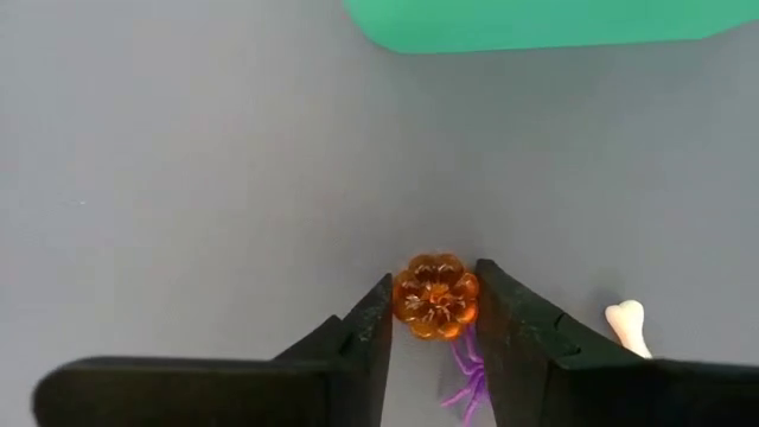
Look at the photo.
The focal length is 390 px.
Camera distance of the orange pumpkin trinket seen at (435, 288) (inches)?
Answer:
Its depth is about 3.7 in.
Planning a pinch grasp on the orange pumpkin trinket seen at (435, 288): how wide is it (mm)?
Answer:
Roughly 20 mm.
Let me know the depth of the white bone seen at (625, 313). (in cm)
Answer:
The depth is 9.9 cm.
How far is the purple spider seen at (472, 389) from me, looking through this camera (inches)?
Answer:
The camera is 4.1 in from the purple spider seen at (472, 389).
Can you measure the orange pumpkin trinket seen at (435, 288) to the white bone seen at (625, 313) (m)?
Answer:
Looks like 0.051 m.
